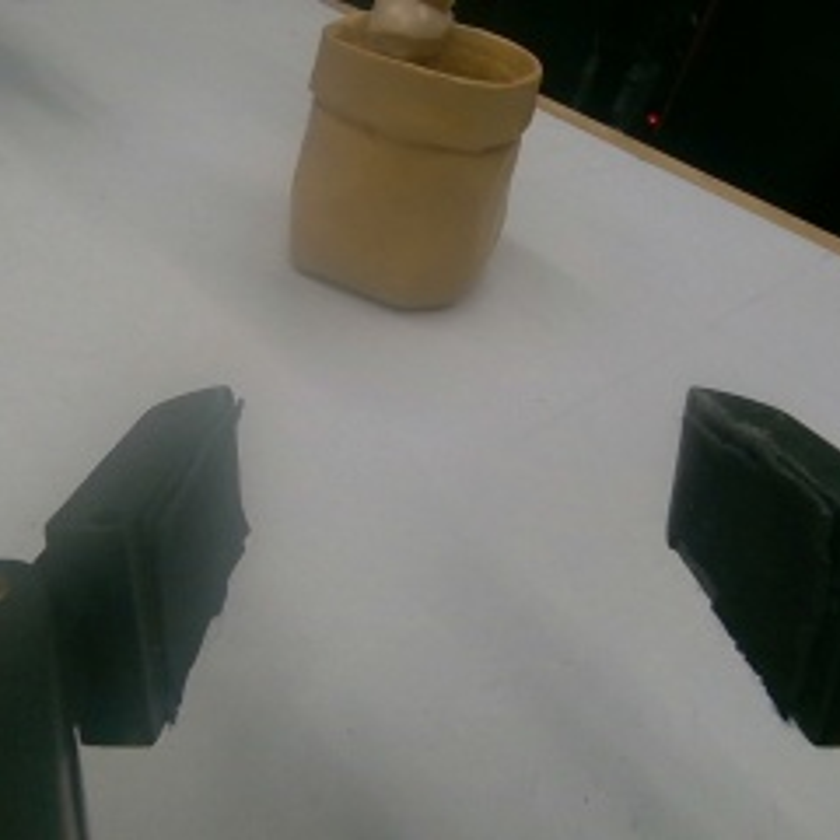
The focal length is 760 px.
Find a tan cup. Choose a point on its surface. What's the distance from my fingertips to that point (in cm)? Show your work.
Where the fingertips would meet: pixel (458, 463), depth ≈ 11.2 cm
Tan cup: pixel (418, 127), depth ≈ 21.5 cm
Forward = object depth - fingertip depth = 21.5 - 11.2 = 10.3 cm
Right of the fingertips ≈ -0.3 cm
Down from the fingertips ≈ -8.9 cm
Distance = √(forward² + right² + down²) = √(10.3² + (-0.3)² + (-8.9)²) = 13.6 cm
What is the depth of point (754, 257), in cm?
36.8
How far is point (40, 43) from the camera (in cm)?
38.9
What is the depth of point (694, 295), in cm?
31.8
